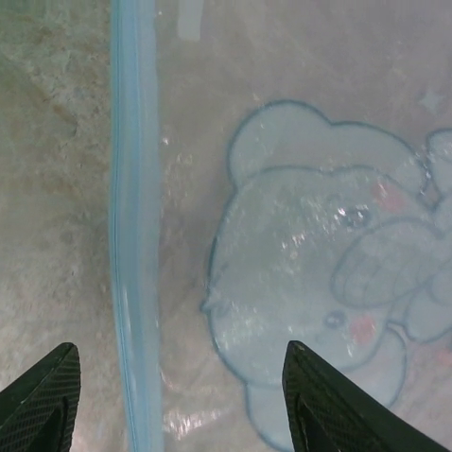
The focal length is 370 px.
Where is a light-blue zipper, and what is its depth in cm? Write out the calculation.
Pixel: (128, 236)
Edge pixels: (109, 227), (159, 226)
Apparent span = sqrt((159 - 109)**2 + (227 - 226)**2) = 50 px
True span ~ 2.1 cm
Depth = focal length * true span / apparent span = 370 * 2.1 / 50 = 15.5 cm
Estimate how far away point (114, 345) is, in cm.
15.4
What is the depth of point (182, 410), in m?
0.162
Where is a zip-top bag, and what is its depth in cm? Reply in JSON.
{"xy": [321, 284], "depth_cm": 17.7}
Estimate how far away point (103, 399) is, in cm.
15.3
